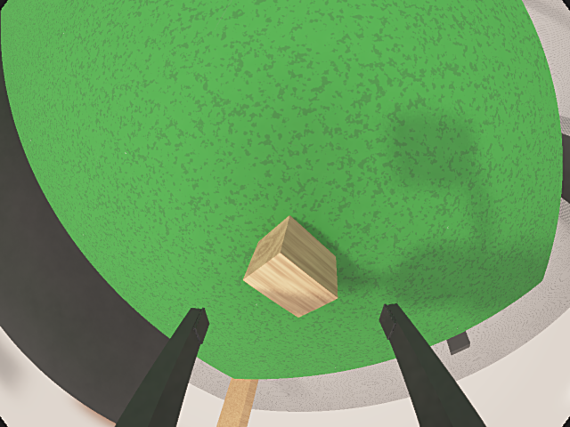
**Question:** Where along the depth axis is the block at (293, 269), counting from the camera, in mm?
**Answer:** Roughly 101 millimeters.

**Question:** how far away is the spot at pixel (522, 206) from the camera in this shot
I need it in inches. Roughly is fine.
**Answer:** Roughly 4 inches.

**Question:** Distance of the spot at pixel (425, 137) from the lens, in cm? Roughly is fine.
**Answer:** Roughly 9 centimeters.

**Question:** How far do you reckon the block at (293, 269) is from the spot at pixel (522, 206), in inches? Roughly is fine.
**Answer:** Roughly 7 inches.

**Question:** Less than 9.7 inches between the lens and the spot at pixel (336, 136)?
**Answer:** Yep.

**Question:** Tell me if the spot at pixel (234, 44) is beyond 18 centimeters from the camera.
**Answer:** Nope.

